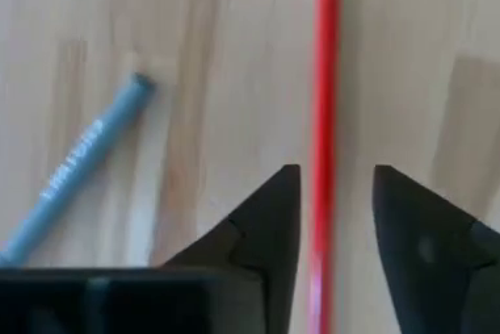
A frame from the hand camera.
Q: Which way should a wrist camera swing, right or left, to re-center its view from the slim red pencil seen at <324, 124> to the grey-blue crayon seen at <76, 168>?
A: Left
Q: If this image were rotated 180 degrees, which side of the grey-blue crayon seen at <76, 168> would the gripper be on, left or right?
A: Left
